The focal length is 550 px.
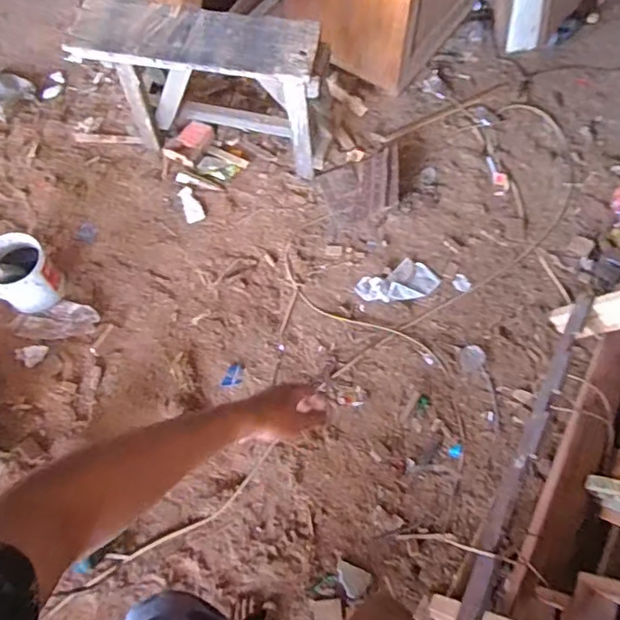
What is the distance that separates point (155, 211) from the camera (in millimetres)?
1974

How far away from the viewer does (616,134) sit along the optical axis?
7.246 ft

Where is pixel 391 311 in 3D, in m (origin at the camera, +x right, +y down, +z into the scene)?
(0.271, 0.004, 1.830)

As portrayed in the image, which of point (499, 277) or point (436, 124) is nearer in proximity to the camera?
point (499, 277)

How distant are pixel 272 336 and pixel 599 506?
3.431ft

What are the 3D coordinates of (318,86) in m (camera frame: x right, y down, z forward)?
(0.025, -0.660, 1.628)

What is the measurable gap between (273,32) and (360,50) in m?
0.608

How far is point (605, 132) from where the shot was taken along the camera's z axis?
7.211 feet

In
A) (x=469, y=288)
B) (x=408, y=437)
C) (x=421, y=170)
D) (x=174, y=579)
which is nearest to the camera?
(x=174, y=579)

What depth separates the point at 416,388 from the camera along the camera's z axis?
172.3 centimetres

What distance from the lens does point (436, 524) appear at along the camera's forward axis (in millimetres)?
1521

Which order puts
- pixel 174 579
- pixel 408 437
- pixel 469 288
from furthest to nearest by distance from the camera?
pixel 469 288, pixel 408 437, pixel 174 579

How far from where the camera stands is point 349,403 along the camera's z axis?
1687 mm

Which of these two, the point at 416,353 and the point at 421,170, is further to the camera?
the point at 421,170

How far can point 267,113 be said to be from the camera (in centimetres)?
216.1

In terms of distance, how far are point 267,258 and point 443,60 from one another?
1.194m

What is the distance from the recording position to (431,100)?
220.9cm

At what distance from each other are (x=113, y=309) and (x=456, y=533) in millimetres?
1230

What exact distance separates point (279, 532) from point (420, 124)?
1582 millimetres

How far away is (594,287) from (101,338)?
1.644 metres

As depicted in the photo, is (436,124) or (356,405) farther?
(436,124)

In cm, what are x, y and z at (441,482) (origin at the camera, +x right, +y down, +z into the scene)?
(37.5, 49.1, 157.5)

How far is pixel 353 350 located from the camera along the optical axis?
5.819 ft
